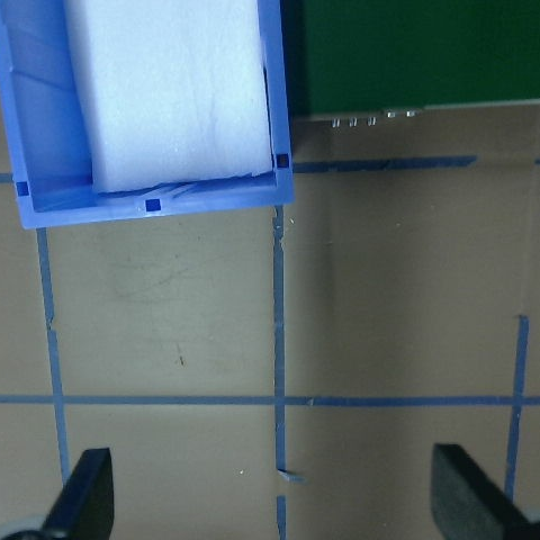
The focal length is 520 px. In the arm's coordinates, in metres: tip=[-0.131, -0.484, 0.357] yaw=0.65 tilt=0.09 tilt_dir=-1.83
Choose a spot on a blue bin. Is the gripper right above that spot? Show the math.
Blue bin: at (50, 152)
Where the gripper would land: (269, 266)
Error right in the image ~ -0.173 m
Error up in the image ~ 0.111 m
Image right, in the arm's axes = (cos(yaw), sin(yaw)) = (cos(0.65), sin(0.65)) = (0.796, 0.605)
Image up, in the arm's axes = (-sin(yaw), cos(yaw)) = (-0.605, 0.796)
Move = error right * image right + error up * image up = -0.173 * (0.796, 0.605) + 0.111 * (-0.605, 0.796) = (-0.205, -0.016) m
Goal = tip + move = (-0.131, -0.484) + (-0.205, -0.016) = (-0.336, -0.500) m
Distance to move = sqrt((-0.205)**2 + (-0.016)**2) = 0.206 m
Lined up (within 0.02 m)? 0.206 >= 0.02, so no
